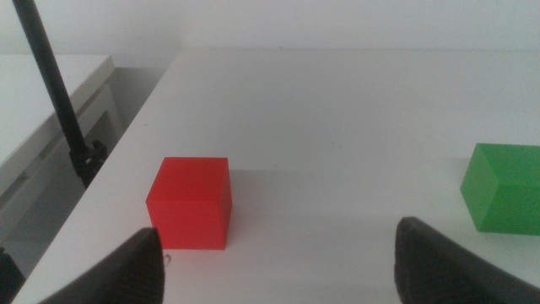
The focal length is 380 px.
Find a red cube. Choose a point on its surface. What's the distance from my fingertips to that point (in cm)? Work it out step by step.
Where the fingertips would meet: pixel (282, 251), depth: about 11.9 cm
Red cube: pixel (190, 203), depth: about 26.8 cm
Forward = object depth - fingertip depth = 26.8 - 11.9 = 14.9 cm
Right of the fingertips: about -6.0 cm
Down from the fingertips: about 0.5 cm
Distance = sqrt(forward^2 + right^2 + down^2) = sqrt(14.9^2 + (-6.0)^2 + 0.5^2) = 16.1 cm
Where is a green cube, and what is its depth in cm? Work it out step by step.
Pixel: (504, 187)
Edge pixels: (500, 143), (500, 232)
Size in pixels = 232 - 143 = 89 px
Real size: about 6.9 cm
Depth = focal length * real size / size in pixels = 380 * 6.9 / 89 = 29.5 cm
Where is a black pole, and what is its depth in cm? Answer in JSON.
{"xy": [54, 93], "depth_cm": 43.2}
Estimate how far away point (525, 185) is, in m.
0.271
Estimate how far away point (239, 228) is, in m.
0.314
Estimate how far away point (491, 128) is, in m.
0.419
